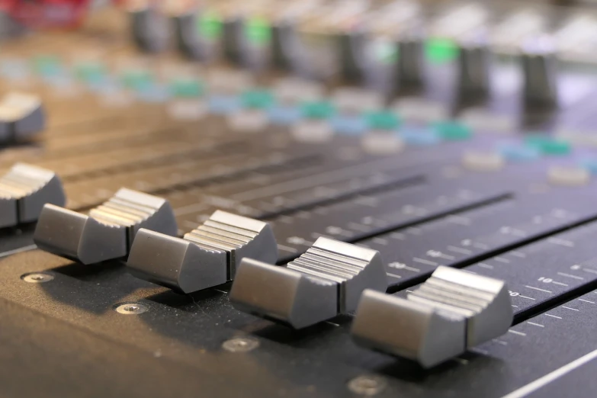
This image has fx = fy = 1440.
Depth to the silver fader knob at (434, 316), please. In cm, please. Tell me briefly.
20.1 centimeters.
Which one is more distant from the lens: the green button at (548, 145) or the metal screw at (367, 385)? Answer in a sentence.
I think the green button.
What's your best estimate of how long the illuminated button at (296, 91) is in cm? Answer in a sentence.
It's about 1.3 centimeters long.
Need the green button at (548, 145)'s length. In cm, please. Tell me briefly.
Looks like 1.1 centimeters.
